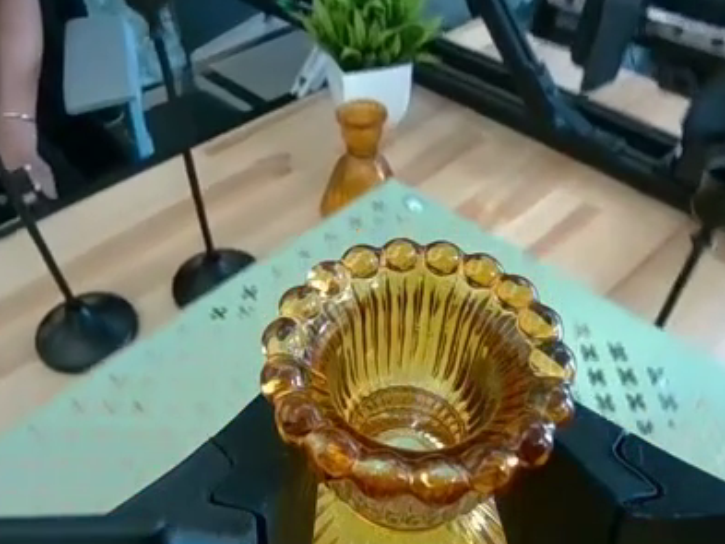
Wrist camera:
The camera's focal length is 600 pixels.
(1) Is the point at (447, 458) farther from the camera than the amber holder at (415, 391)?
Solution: nope
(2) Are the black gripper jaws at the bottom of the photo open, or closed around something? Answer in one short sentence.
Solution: The gripper is closed around an amber glass object.
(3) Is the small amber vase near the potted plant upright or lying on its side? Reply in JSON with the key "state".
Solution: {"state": "upright"}
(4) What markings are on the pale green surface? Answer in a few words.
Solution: Small dark cross-like marks
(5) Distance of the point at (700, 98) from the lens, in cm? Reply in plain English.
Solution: The range from the camera to the point at (700, 98) is 27.9 cm.
